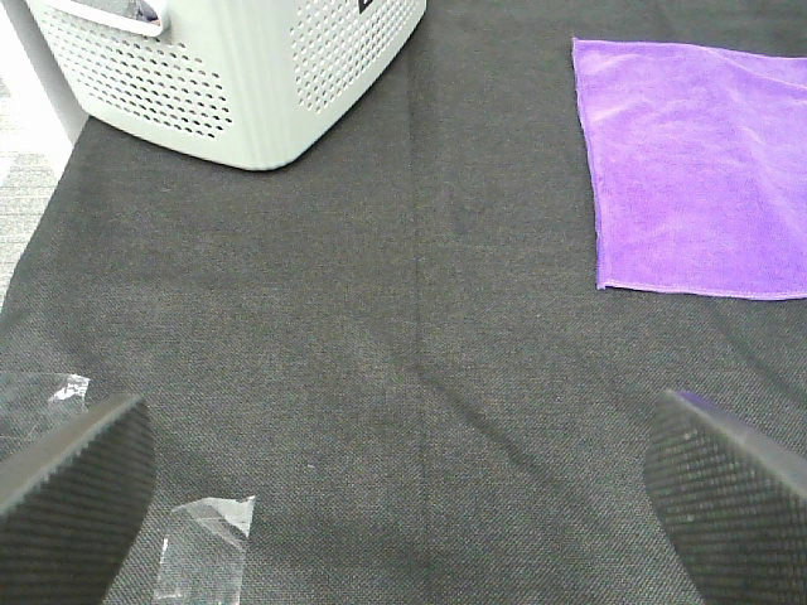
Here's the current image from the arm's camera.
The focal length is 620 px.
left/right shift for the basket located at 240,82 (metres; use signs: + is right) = -0.107
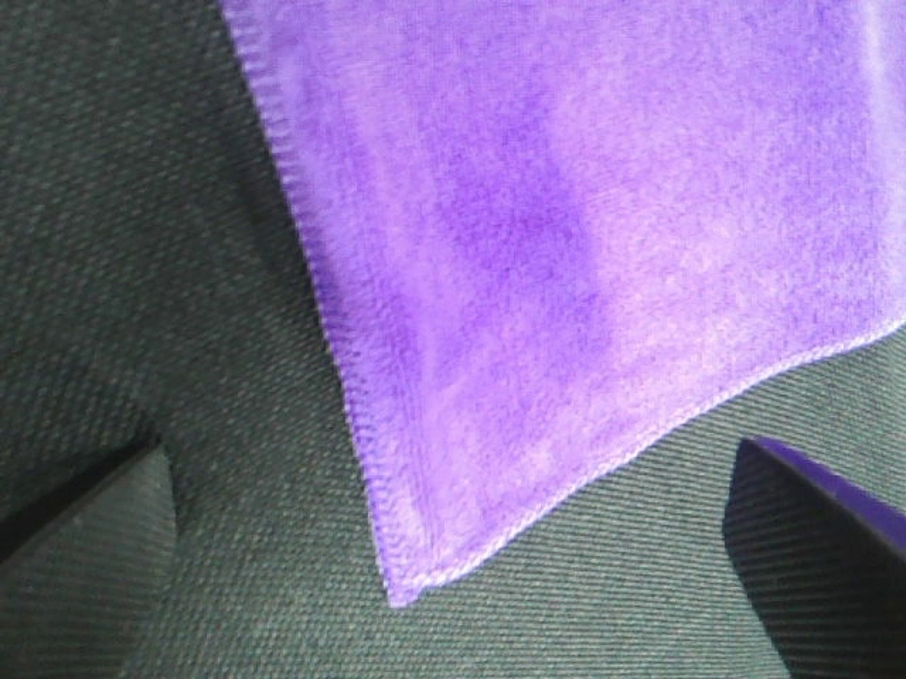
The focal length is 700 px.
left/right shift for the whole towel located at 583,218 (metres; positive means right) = 0.028
